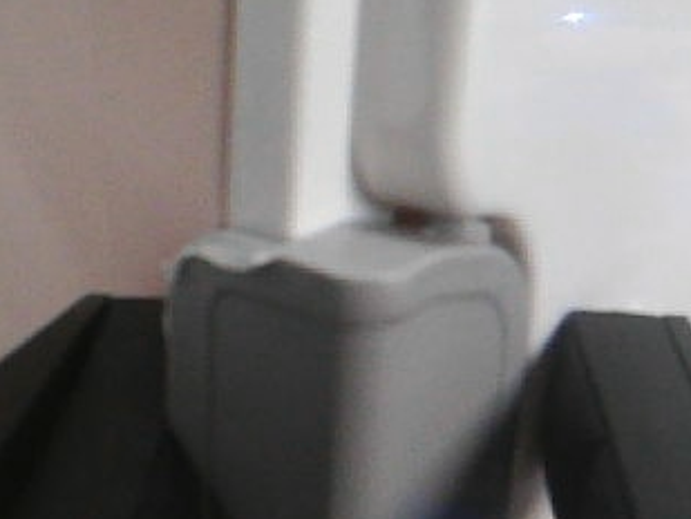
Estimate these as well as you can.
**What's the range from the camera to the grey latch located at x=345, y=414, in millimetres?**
90 millimeters

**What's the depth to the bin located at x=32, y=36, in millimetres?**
107 millimeters

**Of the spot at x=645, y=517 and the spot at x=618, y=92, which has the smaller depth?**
the spot at x=645, y=517

